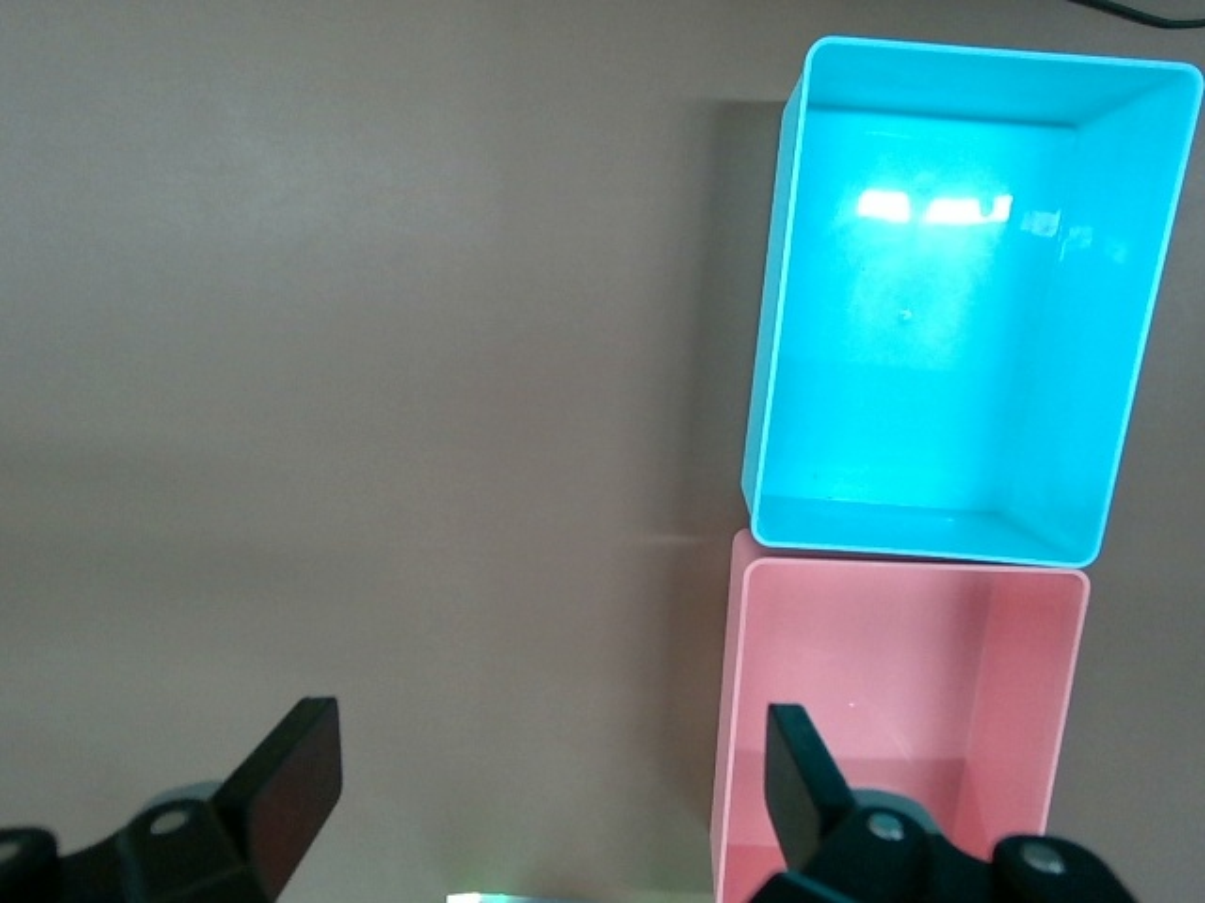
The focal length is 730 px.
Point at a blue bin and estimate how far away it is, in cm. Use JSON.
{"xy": [972, 215], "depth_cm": 55.0}
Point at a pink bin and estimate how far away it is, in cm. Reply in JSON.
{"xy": [931, 668], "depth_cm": 62.0}
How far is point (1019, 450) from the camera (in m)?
0.584
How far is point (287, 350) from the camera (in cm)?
57.1
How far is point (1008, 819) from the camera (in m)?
0.582
